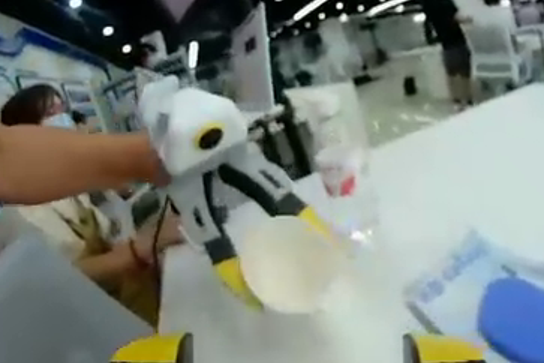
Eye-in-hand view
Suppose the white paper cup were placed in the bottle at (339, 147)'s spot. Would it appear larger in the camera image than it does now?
no
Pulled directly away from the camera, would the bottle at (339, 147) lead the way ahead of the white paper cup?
yes
